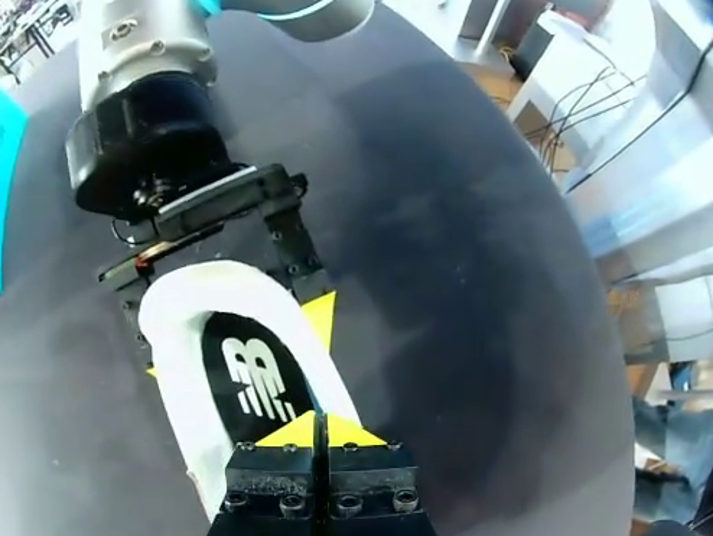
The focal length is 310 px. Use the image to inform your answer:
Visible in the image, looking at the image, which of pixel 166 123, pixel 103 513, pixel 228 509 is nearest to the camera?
pixel 228 509

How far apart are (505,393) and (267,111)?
13.04 inches

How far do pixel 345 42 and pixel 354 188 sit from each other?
231 millimetres

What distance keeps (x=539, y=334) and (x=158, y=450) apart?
0.332 meters

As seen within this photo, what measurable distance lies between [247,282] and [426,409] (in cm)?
16.5

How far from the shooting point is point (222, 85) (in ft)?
0.890

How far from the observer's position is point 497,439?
20.2 cm

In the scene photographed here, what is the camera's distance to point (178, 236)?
0.454 ft

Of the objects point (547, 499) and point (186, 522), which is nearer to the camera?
point (186, 522)

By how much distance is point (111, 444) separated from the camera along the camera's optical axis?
16.0 centimetres

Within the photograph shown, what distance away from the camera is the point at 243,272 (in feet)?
0.361

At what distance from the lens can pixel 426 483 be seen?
7.36 inches

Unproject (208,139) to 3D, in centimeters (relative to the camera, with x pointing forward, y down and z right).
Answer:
(10.0, -5.1, -5.5)

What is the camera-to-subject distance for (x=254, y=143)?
251 mm

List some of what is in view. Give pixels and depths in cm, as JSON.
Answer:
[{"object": "insole", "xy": [250, 374], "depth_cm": 15.8}]

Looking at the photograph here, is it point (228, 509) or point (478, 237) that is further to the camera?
point (478, 237)

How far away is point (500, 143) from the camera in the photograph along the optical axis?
286 millimetres

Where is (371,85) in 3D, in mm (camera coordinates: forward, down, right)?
(288, -196, 21)
